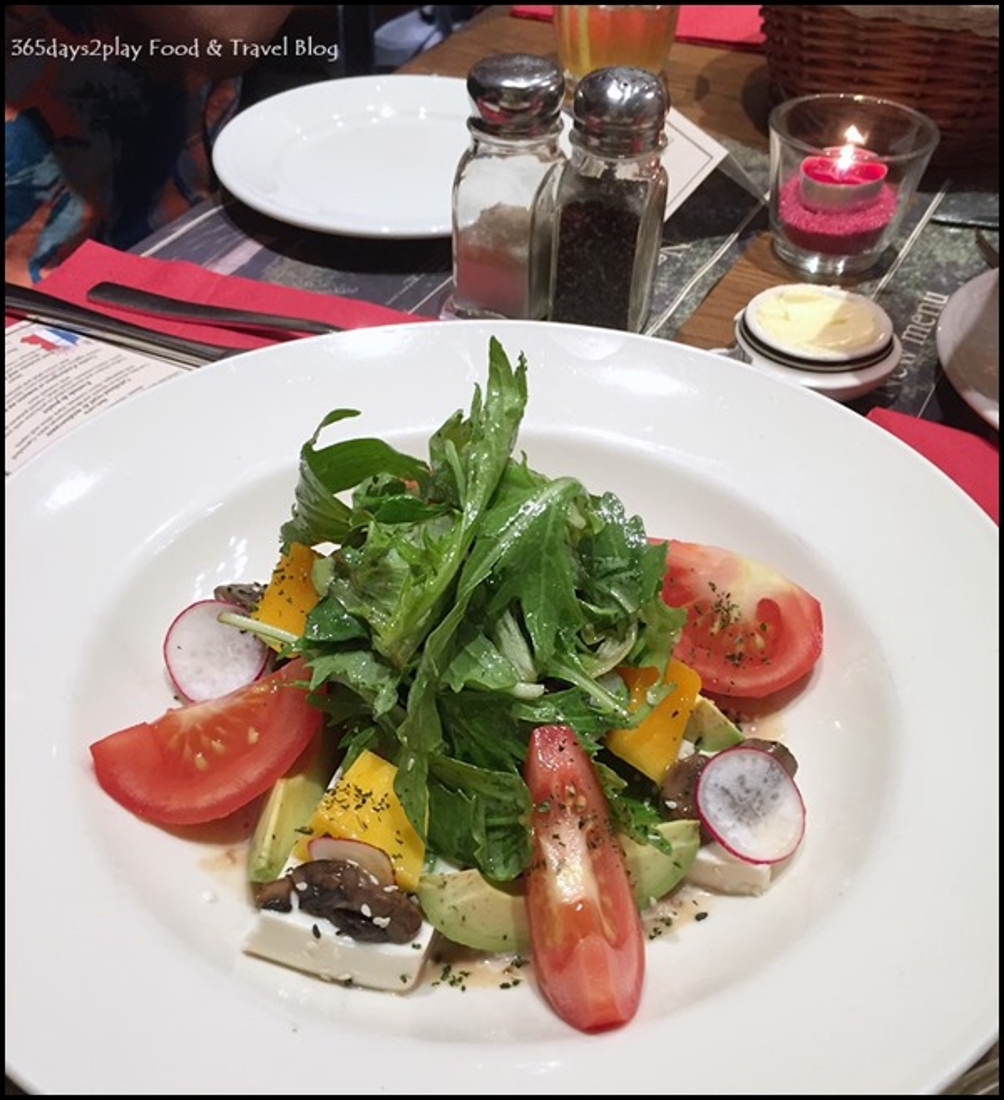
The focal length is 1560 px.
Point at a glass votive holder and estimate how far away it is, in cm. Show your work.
Location: (842, 178)
Edges: (802, 275), (877, 99)
Size in the image = sqrt((877 - 802)**2 + (275 - 99)**2) = 191 px
Actual size ~ 7.7 cm
Depth = focal length * actual size / size in the image = 1560 * 7.7 / 191 = 62.9 cm
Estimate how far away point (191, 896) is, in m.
0.438
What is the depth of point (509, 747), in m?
0.447
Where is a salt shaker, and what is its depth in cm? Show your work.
Location: (507, 188)
Edges: (494, 315), (521, 54)
Size in the image = sqrt((521 - 494)**2 + (315 - 54)**2) = 262 px
Actual size ~ 9.7 cm
Depth = focal length * actual size / size in the image = 1560 * 9.7 / 262 = 57.8 cm
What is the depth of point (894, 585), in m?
0.475
